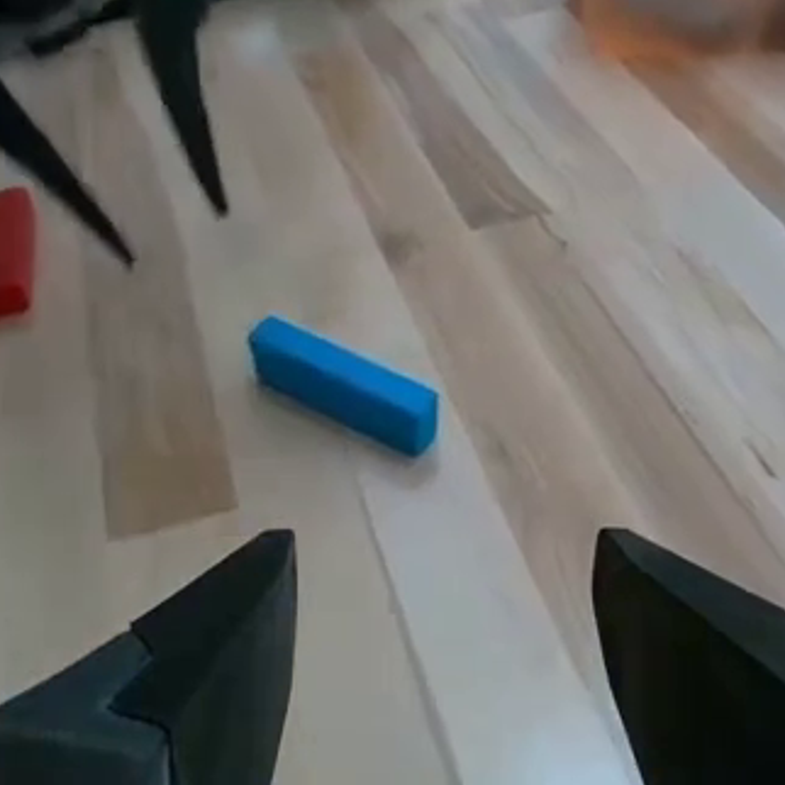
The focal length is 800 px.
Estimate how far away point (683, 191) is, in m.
0.373
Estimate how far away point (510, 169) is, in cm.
39.3
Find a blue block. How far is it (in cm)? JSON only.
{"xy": [332, 379], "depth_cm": 28.7}
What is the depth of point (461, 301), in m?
0.337
